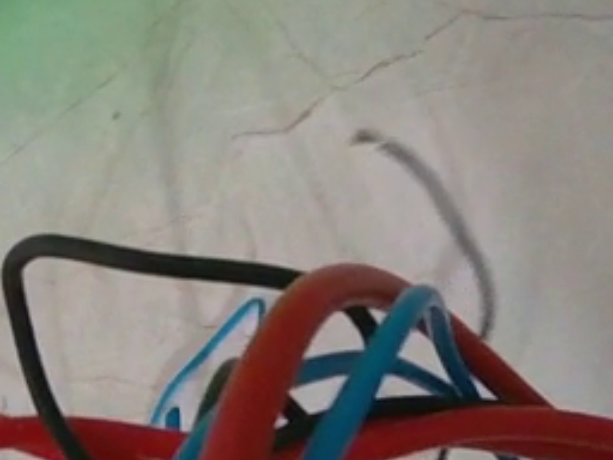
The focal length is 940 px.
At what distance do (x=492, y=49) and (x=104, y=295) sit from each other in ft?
0.45

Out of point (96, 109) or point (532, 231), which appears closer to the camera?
point (532, 231)

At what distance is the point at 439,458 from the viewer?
0.662ft

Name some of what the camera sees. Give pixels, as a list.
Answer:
- cables (204,458)

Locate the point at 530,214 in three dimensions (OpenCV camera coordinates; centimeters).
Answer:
(4.3, -0.3, 19.2)

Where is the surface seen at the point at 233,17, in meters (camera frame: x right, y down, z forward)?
(-0.019, -0.055, 0.247)

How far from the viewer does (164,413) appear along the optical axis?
10.09 inches

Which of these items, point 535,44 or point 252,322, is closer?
point 535,44

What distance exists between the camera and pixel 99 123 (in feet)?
0.93

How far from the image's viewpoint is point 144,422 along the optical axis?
0.862 ft

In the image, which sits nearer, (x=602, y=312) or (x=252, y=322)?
(x=602, y=312)

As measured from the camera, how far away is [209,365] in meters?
0.25

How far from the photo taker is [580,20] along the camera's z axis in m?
0.19

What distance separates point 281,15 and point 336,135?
0.118 ft

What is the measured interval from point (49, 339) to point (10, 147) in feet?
0.23

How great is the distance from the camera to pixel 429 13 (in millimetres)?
209

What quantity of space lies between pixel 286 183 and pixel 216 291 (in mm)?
35

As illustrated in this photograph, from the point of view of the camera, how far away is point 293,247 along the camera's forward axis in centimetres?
23.0
